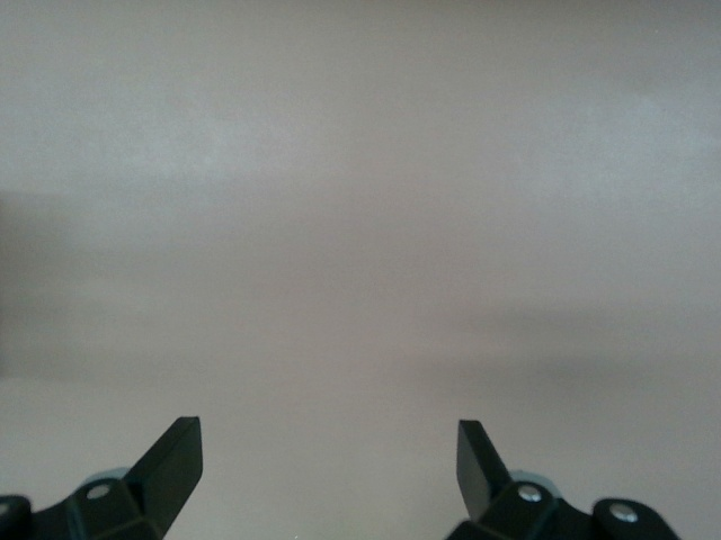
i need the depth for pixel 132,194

That's 55.4 cm.

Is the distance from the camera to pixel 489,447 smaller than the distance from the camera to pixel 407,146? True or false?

True.

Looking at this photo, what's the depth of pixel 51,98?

The depth is 53.8 cm.

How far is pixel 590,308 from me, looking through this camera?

It's 56.7 cm away.

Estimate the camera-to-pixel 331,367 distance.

The camera is 58.3 cm from pixel 331,367.

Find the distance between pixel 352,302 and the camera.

57.0 cm, roughly.

